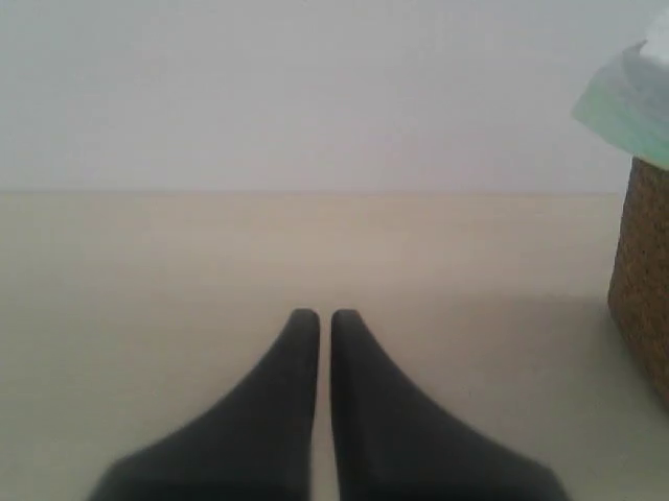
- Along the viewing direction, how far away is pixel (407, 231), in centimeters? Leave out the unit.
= 61.4
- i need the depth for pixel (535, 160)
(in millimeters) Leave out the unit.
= 678
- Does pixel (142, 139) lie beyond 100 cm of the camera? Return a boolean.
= false
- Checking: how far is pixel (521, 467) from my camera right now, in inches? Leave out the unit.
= 2.3
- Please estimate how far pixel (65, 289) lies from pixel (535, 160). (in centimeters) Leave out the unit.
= 57.4
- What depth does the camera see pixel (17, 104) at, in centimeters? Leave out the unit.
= 63.3
